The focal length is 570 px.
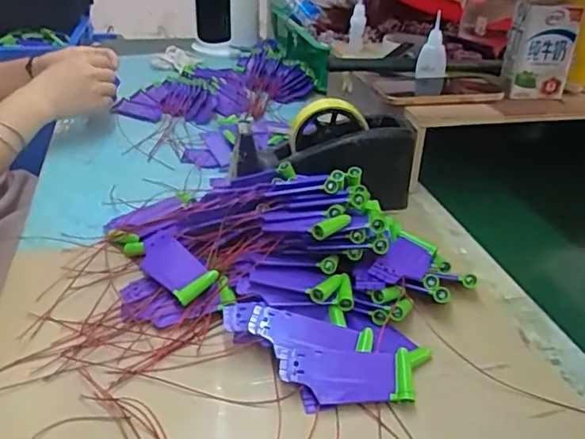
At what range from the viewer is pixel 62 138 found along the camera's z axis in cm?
77.8

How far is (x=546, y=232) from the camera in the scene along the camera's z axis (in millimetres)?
650

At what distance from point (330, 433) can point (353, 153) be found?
0.308m

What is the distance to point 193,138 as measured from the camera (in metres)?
0.754

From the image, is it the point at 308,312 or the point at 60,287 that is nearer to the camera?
the point at 308,312

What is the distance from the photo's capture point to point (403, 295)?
17.69 inches

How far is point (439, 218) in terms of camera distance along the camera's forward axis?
0.605 metres

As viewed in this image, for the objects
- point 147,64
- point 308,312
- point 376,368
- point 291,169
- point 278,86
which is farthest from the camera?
point 147,64

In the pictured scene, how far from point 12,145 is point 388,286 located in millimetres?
472

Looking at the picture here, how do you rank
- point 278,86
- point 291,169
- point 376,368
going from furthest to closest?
1. point 278,86
2. point 291,169
3. point 376,368

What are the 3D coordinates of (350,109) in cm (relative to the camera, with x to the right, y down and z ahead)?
(6.0, -11.3, 58.4)

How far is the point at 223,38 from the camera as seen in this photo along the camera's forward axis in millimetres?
1141

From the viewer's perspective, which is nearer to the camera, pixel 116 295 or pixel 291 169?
pixel 116 295

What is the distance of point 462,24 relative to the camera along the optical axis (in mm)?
956

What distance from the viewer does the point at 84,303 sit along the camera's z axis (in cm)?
45.9

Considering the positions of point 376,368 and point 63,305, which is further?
point 63,305

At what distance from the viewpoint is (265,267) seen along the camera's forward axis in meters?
0.457

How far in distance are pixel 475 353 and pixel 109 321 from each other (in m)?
0.279

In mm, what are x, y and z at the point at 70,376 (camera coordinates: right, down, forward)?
(-156, 110, 397)

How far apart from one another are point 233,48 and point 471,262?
0.749 metres

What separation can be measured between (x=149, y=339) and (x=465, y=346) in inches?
9.36

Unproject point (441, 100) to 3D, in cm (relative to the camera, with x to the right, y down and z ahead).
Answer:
(17.2, -13.7, 65.1)

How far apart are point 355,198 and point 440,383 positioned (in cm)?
15.8
